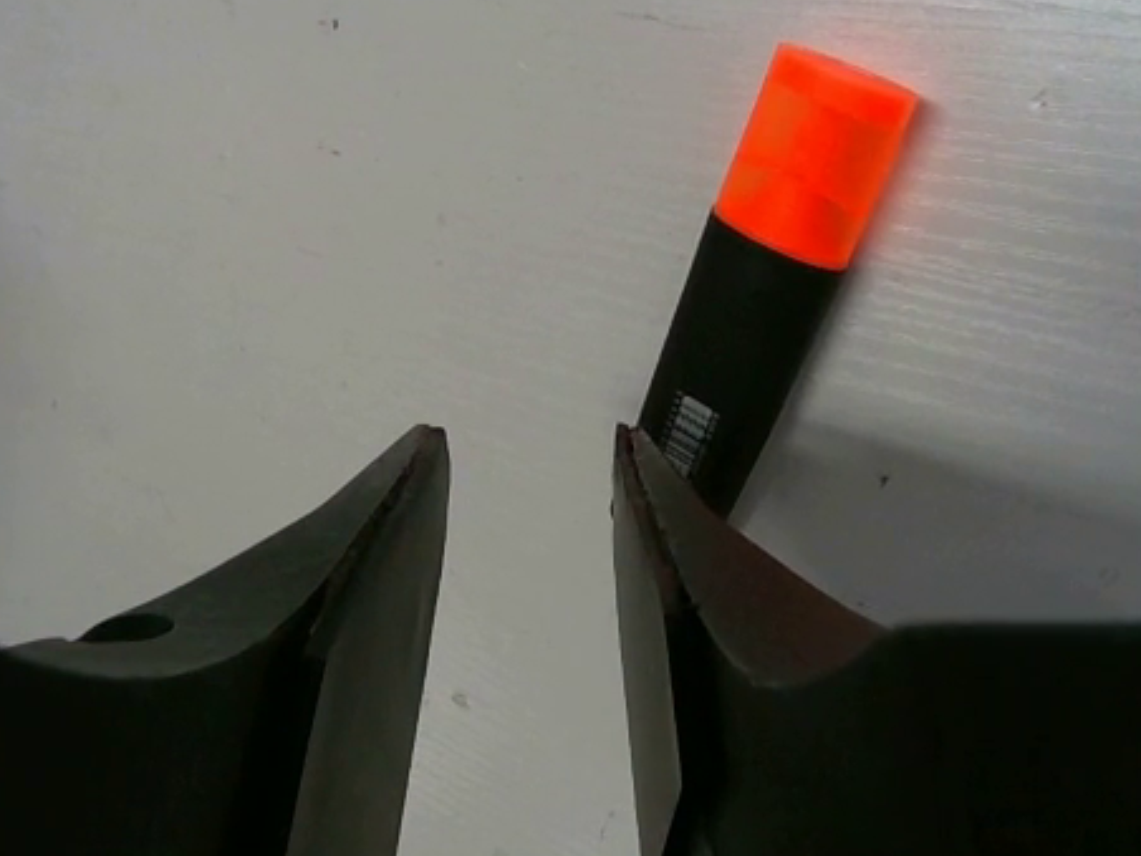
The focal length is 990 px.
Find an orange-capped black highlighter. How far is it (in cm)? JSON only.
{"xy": [819, 145], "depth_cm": 16.9}
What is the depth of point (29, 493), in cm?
37.6
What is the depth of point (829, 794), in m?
0.044
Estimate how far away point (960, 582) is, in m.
0.187
